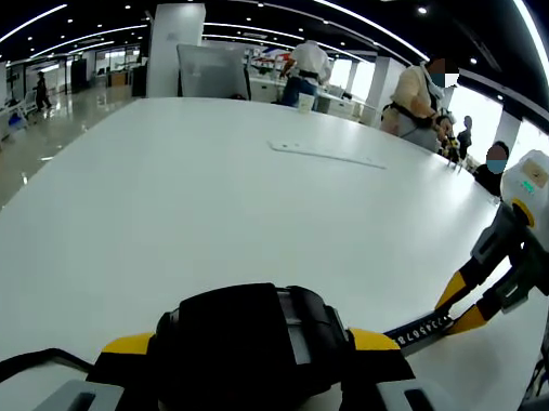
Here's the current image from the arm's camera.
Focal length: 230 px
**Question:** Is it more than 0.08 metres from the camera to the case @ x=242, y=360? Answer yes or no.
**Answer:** no

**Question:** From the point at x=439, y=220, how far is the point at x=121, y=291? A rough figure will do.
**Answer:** Around 0.54 metres.

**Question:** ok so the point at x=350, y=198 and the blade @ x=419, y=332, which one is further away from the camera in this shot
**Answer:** The point at x=350, y=198 sits farther back.

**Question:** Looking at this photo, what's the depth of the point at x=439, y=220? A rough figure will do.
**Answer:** Estimated at 0.39 metres.

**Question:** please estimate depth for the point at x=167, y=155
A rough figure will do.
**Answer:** 0.35 metres from the camera.

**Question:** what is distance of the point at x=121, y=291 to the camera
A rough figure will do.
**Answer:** Estimated at 0.14 metres.

